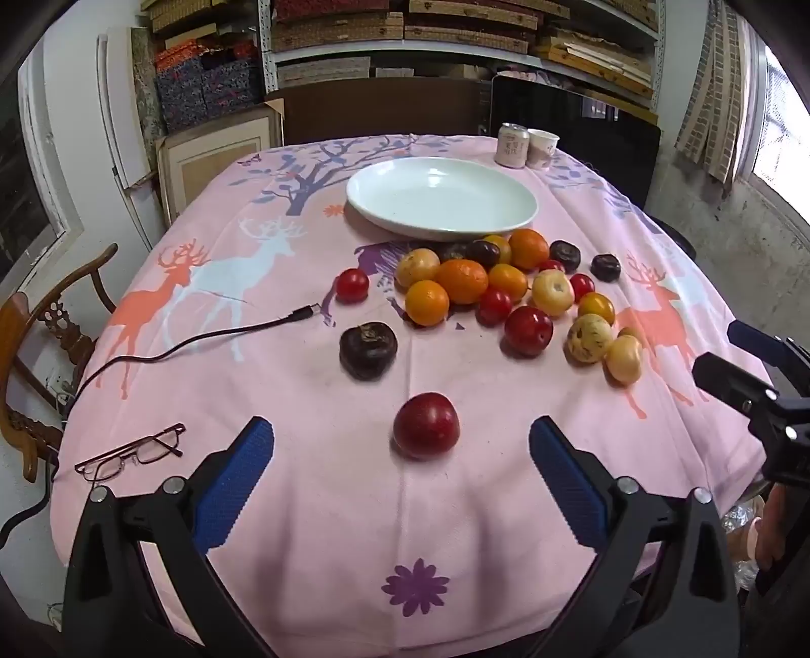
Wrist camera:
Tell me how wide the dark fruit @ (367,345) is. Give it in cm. 4.2cm.
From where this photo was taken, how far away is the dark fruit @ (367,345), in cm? 22.4cm.
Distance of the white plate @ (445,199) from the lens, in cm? 41.0cm.
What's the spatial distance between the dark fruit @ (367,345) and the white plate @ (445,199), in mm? 286mm.
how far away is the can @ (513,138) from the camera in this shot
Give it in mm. 502mm.
